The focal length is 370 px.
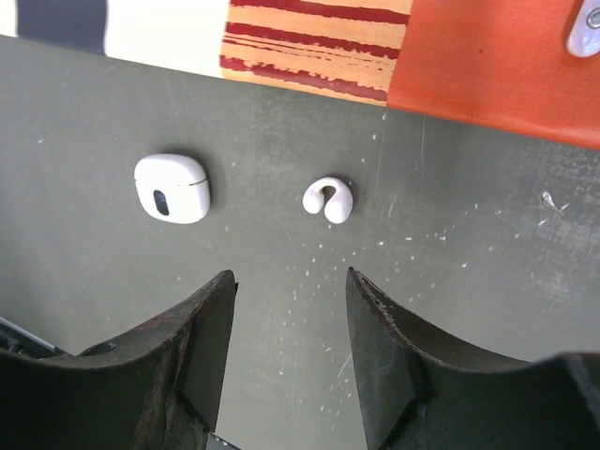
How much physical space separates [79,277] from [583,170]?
1.375 feet

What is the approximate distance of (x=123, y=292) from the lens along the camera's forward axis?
348 mm

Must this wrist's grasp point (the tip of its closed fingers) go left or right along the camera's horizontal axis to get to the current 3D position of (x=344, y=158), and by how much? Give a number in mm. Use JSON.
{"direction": "right", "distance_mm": 27}

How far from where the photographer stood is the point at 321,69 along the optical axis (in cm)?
17.1

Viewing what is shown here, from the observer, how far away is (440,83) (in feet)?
0.505

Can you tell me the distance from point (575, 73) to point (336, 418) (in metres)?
0.264

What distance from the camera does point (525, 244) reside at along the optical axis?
17.2 centimetres

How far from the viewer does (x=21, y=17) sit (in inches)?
10.17

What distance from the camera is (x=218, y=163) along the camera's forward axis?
0.768 feet

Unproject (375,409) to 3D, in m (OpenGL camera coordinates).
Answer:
(0.019, -0.046, -0.093)

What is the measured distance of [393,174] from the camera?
18.7 cm

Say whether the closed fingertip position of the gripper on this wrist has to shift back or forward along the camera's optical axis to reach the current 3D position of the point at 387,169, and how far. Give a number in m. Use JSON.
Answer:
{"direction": "forward", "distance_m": 0.038}

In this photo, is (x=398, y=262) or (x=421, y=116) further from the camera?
(x=398, y=262)

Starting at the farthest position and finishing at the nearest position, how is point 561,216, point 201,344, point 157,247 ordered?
point 157,247
point 561,216
point 201,344

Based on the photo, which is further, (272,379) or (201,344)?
(272,379)

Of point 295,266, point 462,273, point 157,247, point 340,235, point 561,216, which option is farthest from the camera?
point 157,247

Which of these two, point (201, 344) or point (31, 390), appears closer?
point (31, 390)

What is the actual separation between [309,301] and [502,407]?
206 mm

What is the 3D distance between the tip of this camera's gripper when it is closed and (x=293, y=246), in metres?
0.085

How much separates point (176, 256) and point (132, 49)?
0.149m

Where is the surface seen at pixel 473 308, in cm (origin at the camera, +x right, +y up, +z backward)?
(9.4, -4.3, -19.7)

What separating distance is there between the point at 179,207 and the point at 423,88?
15.8 centimetres

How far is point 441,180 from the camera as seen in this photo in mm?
177

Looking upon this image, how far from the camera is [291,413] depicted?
0.307 metres

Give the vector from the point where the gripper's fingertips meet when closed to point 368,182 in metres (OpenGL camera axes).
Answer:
(0.040, 0.044, -0.045)

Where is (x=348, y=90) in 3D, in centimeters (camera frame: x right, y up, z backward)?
(2.2, 6.3, -16.8)

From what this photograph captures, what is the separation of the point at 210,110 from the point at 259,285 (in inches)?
4.80
